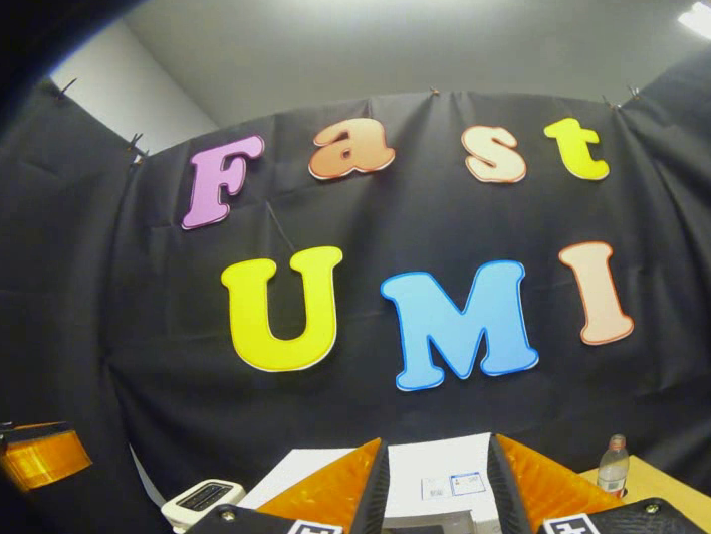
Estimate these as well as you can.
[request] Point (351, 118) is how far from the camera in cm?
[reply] Roughly 85.8 cm.
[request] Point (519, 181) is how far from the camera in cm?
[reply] Roughly 75.0 cm.
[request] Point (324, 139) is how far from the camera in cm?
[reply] Roughly 84.1 cm.
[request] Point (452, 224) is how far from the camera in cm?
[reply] Roughly 74.0 cm.
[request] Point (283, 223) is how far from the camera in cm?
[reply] Roughly 78.9 cm.
